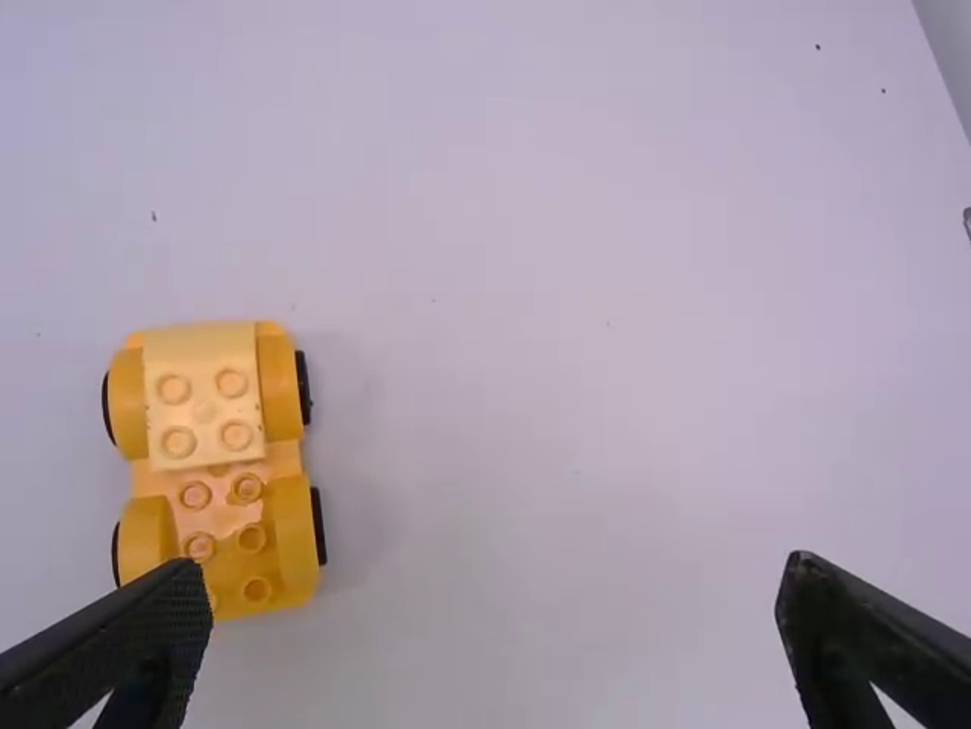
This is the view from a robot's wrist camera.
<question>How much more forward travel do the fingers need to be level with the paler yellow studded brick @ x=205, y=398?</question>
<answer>3.4 in</answer>
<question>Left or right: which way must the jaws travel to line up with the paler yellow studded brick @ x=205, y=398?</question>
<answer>left</answer>
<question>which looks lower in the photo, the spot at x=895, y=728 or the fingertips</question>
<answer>the spot at x=895, y=728</answer>
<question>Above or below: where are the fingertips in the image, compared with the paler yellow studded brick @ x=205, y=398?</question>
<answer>below</answer>
